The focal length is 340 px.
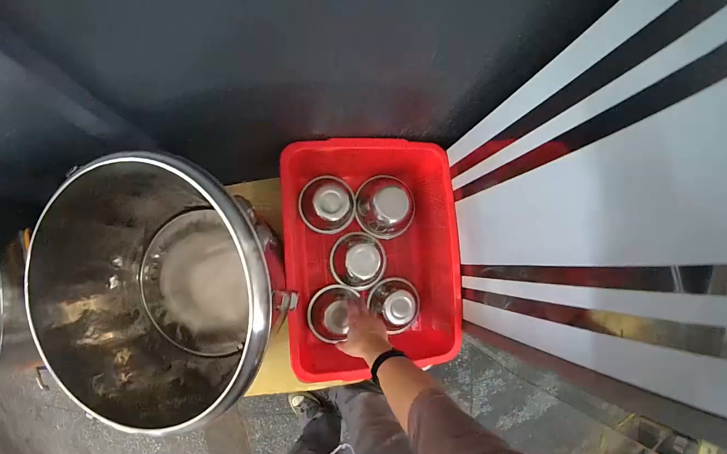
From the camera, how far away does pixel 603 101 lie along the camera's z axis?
313mm

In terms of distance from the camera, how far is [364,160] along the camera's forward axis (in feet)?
2.822

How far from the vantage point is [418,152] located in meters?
0.845

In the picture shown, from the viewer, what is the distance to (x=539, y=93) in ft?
1.447

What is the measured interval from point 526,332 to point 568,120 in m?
0.364

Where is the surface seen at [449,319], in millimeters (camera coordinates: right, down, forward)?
(223, 230, 817)

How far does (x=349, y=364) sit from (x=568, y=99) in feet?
2.408

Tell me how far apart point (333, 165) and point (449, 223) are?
0.325 m

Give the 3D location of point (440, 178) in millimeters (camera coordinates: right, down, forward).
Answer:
(198, -122, 840)

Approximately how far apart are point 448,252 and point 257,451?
1.164 metres

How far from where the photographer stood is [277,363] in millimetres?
933

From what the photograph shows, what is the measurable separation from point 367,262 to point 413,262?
0.150 meters

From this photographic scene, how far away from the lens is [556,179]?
0.426m

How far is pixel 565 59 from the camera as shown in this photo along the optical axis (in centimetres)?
36.5

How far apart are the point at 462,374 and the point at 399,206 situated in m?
0.912

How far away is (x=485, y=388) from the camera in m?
1.353

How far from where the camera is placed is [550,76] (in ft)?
1.348

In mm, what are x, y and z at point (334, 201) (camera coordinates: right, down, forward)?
(-70, -64, 828)
